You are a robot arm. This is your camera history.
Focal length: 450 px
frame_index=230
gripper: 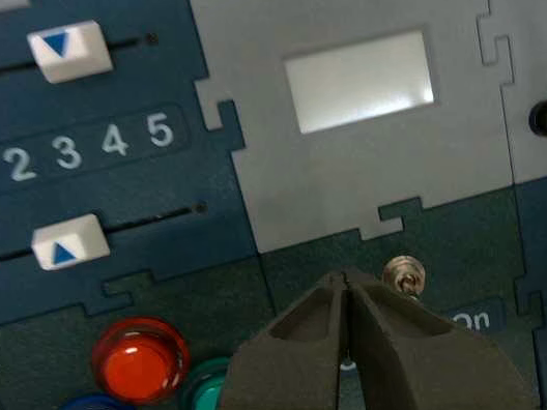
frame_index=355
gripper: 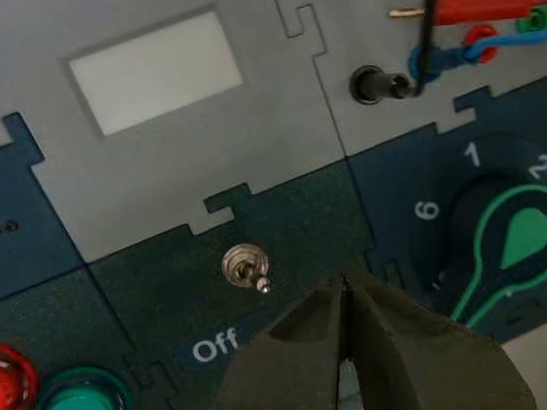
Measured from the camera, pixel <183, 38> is 14.9 centimetres away.
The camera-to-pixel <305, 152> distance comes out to 16.3 centimetres.
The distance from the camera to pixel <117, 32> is 14.6 centimetres.
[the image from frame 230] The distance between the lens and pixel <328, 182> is 15.8 centimetres.
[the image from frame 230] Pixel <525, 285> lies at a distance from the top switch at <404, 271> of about 5.3 centimetres.
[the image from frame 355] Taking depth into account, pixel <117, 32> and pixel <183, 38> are 2.0 centimetres apart.
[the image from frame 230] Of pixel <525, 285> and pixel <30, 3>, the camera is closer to pixel <30, 3>.
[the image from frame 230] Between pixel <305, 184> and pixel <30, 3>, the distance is 10.1 centimetres.
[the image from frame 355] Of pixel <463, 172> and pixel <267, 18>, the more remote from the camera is pixel <463, 172>.
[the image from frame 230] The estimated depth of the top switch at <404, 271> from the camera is 16.4 centimetres.
